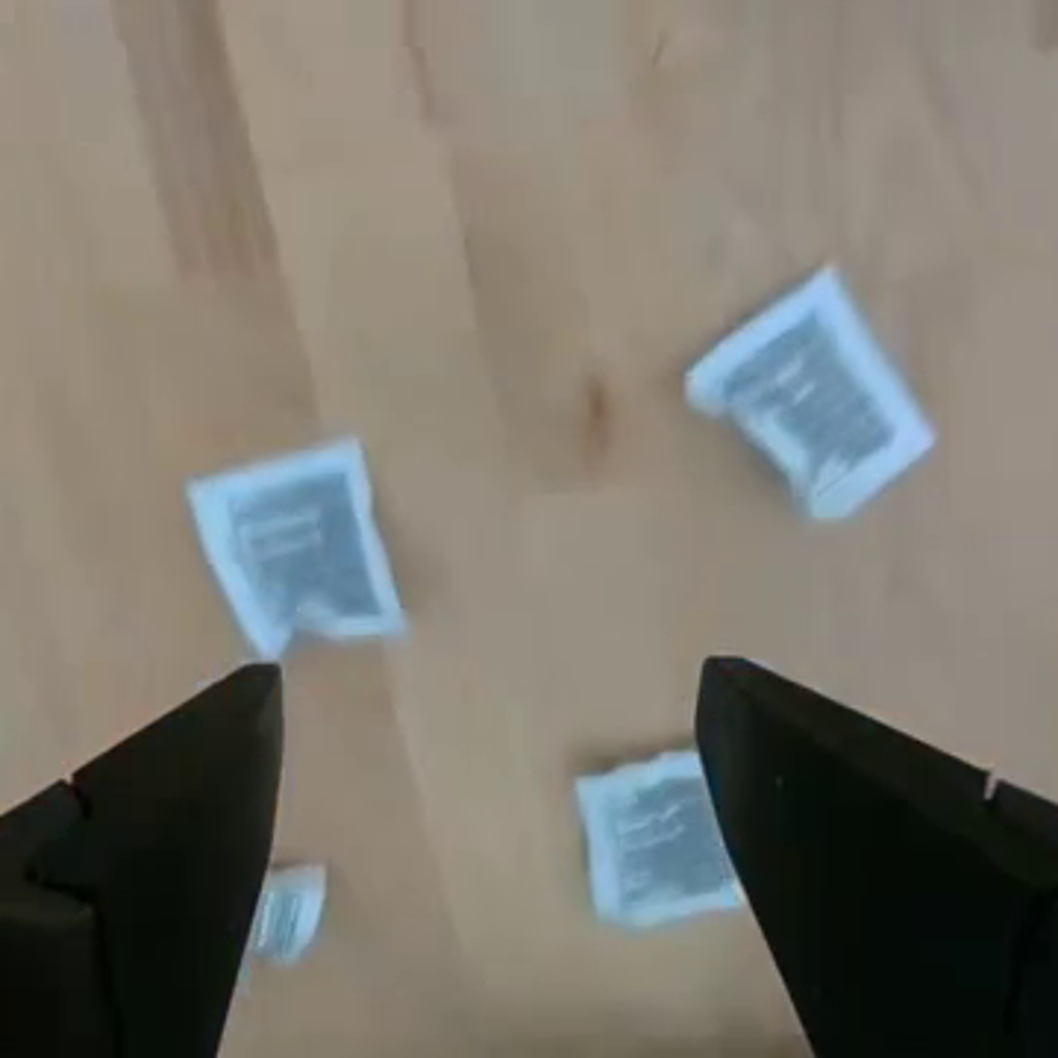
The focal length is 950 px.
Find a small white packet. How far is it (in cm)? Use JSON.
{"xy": [797, 377], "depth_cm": 24.0}
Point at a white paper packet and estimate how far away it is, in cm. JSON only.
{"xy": [289, 909], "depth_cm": 30.0}
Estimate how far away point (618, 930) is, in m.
0.293
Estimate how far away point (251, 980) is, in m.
0.311
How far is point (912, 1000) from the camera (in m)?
0.069
